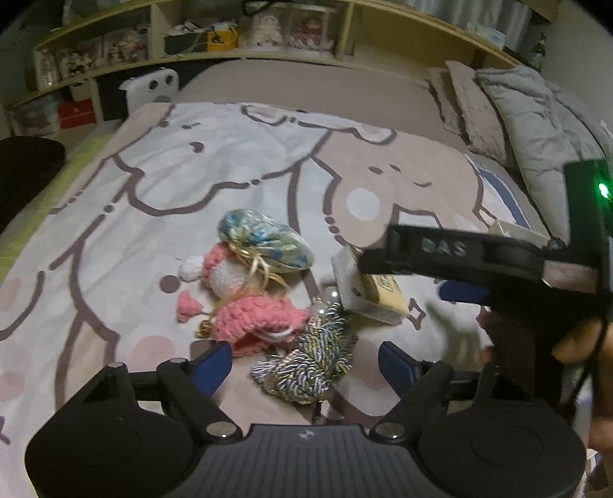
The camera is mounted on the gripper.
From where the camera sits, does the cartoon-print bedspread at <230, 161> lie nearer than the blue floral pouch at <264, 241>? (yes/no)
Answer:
No.
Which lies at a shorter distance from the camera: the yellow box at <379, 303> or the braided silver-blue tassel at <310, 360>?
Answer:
The braided silver-blue tassel.
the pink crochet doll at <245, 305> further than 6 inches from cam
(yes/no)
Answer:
Yes.
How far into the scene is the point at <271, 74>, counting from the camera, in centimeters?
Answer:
65.4 centimeters.
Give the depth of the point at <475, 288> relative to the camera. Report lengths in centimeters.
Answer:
21.5 centimeters.
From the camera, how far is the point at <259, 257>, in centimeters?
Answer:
20.6 centimeters.
